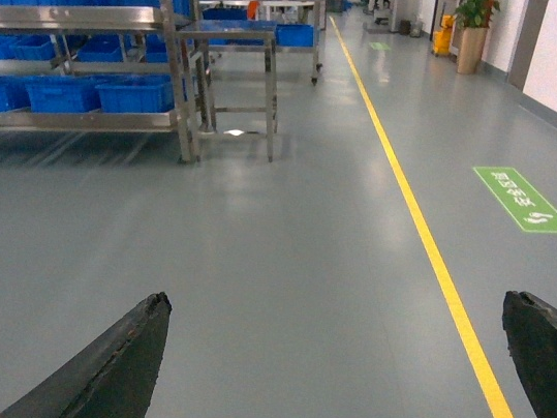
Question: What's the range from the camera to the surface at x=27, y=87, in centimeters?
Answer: 240.3 cm, roughly.

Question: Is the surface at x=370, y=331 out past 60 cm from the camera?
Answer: Yep

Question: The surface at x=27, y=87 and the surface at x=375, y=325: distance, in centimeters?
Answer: My estimate is 227.8 cm.

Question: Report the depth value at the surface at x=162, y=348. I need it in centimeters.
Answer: Close to 9.6 cm.

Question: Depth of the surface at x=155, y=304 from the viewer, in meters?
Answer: It's roughly 0.093 m from the lens.

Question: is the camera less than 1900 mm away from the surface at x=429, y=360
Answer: Yep

